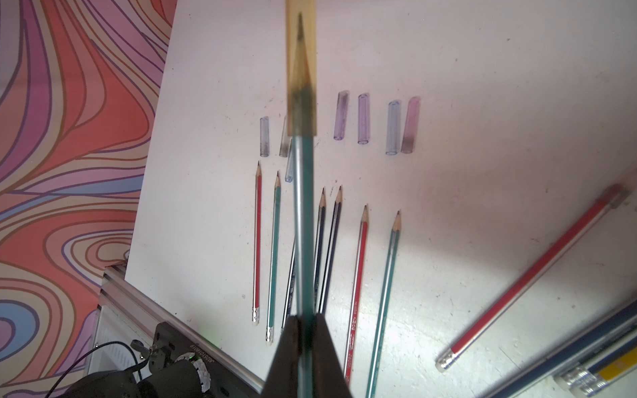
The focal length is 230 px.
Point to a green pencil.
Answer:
[304, 224]

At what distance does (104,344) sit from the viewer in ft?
1.298

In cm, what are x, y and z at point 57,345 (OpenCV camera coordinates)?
(-48.4, 25.3, 39.5)

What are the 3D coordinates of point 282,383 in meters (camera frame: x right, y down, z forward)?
(-0.010, 0.046, 0.060)

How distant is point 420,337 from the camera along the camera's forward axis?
0.199 meters

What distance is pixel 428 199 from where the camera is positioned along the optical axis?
21.0 cm

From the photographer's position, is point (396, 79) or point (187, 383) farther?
point (187, 383)

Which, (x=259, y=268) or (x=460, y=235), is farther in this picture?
(x=259, y=268)

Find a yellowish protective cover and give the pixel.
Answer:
[301, 66]

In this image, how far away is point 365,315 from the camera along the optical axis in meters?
0.220

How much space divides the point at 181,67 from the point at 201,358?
0.440 metres

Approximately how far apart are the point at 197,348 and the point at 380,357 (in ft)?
0.799

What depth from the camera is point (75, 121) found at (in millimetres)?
366

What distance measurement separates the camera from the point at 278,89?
11.71 inches

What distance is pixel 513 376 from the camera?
17.3 centimetres

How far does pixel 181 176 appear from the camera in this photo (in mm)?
363

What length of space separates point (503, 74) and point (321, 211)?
0.196m

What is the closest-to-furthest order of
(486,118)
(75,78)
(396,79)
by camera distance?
(486,118), (396,79), (75,78)

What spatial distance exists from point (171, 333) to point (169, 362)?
0.113ft
